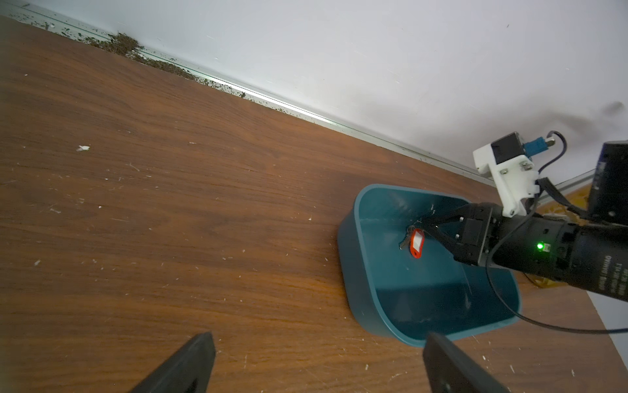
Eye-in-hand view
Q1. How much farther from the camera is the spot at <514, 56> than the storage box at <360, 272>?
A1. The spot at <514, 56> is farther by 103 millimeters.

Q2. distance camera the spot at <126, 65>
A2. Looks like 276 millimeters.

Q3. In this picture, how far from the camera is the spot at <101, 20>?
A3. It's 284 millimeters away.

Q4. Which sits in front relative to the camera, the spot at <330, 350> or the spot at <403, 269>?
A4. That would be the spot at <330, 350>.

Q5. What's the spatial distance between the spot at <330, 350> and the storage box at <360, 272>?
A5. About 86 millimeters apart.

